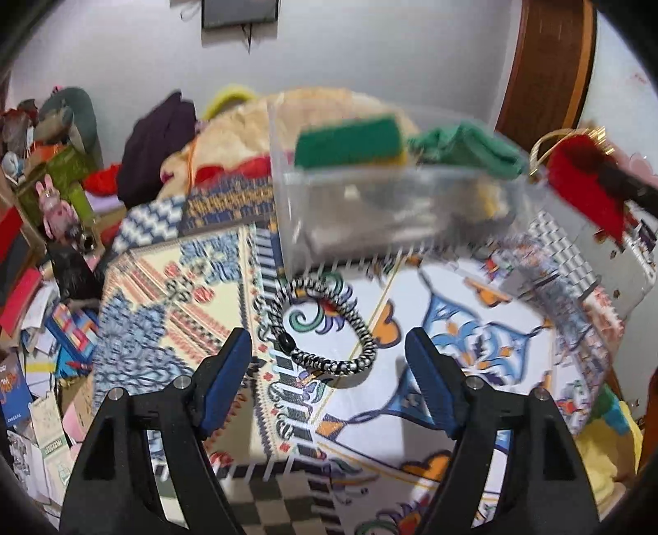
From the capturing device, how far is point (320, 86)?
1239mm

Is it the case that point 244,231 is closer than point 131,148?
Yes

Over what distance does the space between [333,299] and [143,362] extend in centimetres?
13.4

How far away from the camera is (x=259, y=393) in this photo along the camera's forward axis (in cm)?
11.9

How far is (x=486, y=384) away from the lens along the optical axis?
0.219ft

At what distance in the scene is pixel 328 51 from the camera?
1071 mm

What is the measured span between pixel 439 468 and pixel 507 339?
0.10 meters

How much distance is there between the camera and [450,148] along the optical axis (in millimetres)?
138

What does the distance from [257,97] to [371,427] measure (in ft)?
5.13

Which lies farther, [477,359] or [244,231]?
[244,231]

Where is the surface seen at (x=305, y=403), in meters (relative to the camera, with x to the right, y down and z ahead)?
(-0.012, 0.071, 0.117)

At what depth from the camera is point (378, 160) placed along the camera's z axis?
0.12 m

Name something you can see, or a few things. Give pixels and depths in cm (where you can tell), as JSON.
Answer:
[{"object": "green-and-yellow sponge", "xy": [349, 140], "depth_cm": 12.5}, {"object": "patterned cloth", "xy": [472, 349], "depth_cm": 13.6}, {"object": "black-and-white braided hair tie", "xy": [325, 325]}, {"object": "bin", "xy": [391, 222], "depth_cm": 15.5}]

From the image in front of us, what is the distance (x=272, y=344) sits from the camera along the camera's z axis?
0.14m

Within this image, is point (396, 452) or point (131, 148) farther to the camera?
point (131, 148)

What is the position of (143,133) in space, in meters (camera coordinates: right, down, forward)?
(-0.580, -0.411, 0.547)

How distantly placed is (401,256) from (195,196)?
0.21 metres

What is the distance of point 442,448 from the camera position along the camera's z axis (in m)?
0.10
